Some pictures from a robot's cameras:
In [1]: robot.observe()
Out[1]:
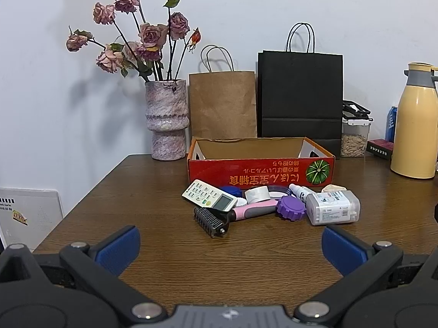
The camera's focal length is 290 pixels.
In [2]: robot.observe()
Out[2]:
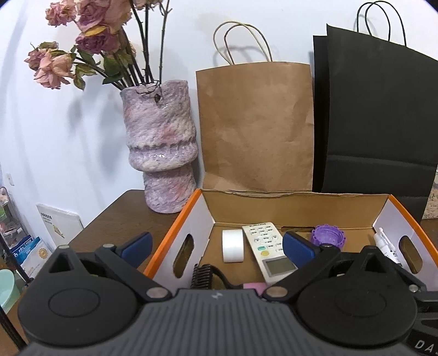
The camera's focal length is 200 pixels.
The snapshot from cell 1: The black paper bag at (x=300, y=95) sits 82.4 centimeters from the camera.
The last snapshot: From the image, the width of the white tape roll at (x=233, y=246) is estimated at 2.7 centimeters.
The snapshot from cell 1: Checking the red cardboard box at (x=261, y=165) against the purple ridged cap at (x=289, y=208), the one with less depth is the purple ridged cap.
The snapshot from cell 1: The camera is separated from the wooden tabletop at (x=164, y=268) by 35.7 centimeters.
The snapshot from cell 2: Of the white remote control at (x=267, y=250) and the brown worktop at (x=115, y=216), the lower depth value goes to the white remote control.
